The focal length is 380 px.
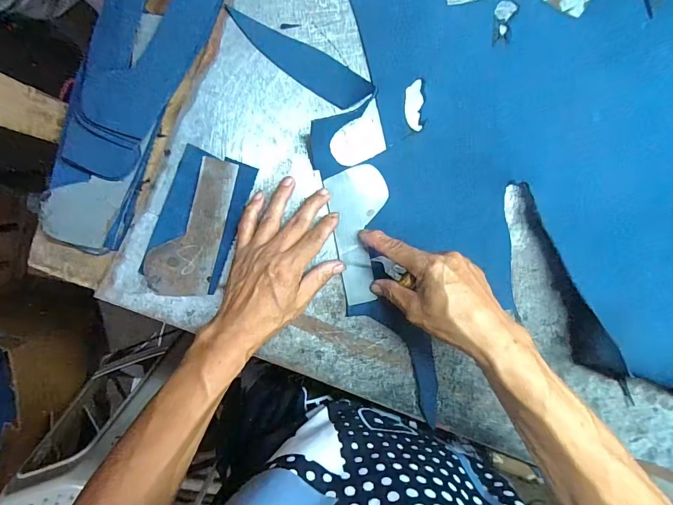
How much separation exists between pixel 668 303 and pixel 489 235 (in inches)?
9.02

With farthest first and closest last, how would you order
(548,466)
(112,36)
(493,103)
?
(493,103), (112,36), (548,466)

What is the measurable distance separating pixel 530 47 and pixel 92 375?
4.414 ft

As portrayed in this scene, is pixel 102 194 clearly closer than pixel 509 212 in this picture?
Yes

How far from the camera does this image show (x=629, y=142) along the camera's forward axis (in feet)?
1.41

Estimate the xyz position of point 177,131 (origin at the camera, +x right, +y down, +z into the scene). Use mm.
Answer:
(-154, -117, 369)

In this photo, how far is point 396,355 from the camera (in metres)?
0.41

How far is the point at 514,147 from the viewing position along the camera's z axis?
0.40 m

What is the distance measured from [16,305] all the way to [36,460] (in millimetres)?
471

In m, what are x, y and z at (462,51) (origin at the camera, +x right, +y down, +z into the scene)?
(0.129, -0.205, 0.391)

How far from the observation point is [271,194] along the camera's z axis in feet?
1.27

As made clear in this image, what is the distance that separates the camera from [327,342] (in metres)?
0.40

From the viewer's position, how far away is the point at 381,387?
1.351ft

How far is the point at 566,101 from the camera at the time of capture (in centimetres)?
41.1

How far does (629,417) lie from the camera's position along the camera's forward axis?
1.441ft

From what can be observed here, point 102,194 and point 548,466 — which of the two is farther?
point 102,194

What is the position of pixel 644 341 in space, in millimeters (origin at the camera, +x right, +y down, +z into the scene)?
(336, 98, 409)

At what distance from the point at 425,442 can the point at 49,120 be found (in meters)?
0.45

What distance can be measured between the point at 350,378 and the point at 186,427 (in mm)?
173

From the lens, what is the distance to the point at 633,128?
42.6 centimetres

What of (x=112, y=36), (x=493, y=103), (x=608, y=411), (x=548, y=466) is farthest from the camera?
(x=608, y=411)

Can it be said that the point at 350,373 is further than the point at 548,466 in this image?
Yes

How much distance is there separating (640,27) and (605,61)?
45 mm
